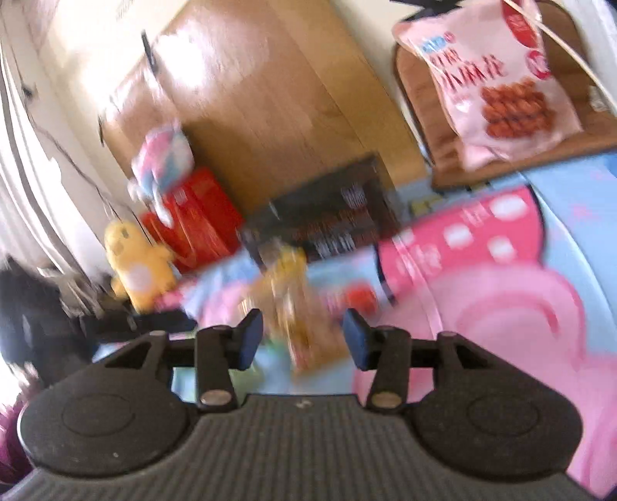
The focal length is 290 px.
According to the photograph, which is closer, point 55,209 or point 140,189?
point 140,189

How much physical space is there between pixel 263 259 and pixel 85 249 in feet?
2.859

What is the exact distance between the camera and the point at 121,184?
2.531 feet

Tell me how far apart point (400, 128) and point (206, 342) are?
465 millimetres

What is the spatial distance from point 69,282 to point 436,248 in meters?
1.054

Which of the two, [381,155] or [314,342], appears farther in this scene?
[381,155]

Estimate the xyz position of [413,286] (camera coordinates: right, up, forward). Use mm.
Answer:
(95, -32, 232)

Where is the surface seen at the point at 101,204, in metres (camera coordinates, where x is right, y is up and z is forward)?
(-0.667, 0.147, 0.779)

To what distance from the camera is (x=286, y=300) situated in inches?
8.03

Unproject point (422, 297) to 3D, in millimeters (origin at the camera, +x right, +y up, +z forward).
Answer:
(96, -39, 213)

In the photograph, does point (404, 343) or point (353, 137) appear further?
point (353, 137)

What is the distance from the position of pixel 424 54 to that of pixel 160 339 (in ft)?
1.334

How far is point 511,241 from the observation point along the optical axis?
197mm

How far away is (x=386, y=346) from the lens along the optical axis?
0.082 m

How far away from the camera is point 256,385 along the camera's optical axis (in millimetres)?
231

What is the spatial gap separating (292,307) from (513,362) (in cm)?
15.3

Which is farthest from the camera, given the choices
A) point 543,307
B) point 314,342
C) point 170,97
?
point 170,97

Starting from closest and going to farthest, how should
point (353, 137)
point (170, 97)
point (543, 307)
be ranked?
point (543, 307)
point (353, 137)
point (170, 97)

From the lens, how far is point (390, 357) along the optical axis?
7.5 centimetres

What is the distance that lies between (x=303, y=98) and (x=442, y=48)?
0.832ft

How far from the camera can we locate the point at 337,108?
1.455ft

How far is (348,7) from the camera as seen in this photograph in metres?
0.337

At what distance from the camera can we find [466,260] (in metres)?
0.216
